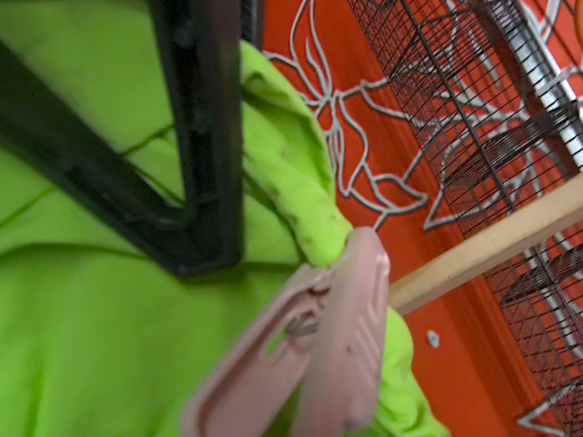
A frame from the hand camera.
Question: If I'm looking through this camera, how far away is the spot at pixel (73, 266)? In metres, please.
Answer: The spot at pixel (73, 266) sits about 0.114 metres away.

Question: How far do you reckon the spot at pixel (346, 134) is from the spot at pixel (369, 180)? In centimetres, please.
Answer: Approximately 7.0 centimetres.

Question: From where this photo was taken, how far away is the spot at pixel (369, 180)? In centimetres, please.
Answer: Maybe 59.7 centimetres.

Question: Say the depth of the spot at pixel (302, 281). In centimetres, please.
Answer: That's 9.5 centimetres.

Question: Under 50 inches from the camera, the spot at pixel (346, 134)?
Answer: Yes

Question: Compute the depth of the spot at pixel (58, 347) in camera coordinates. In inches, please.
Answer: I'd say 4.5 inches.

